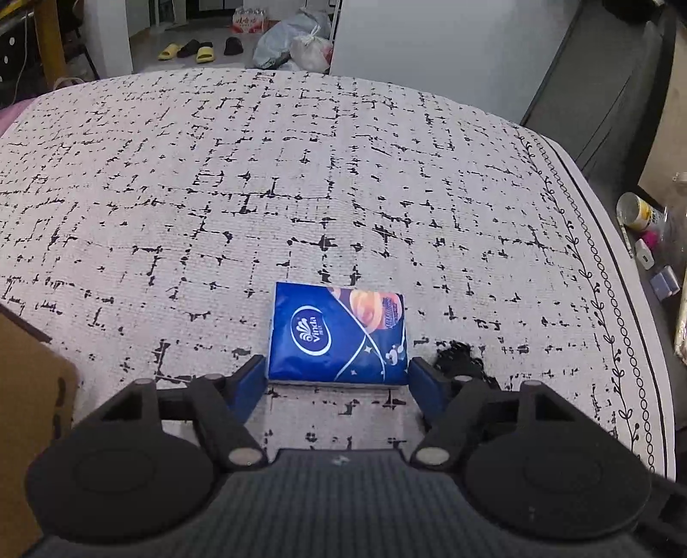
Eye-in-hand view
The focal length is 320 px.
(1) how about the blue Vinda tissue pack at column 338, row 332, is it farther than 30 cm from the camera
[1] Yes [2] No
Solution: 2
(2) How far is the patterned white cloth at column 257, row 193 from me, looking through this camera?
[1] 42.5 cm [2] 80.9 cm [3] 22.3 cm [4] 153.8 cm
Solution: 3
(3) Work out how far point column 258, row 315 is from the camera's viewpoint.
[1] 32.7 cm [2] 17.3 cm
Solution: 2
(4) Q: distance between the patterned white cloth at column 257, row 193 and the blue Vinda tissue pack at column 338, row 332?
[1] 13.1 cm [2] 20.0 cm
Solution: 1
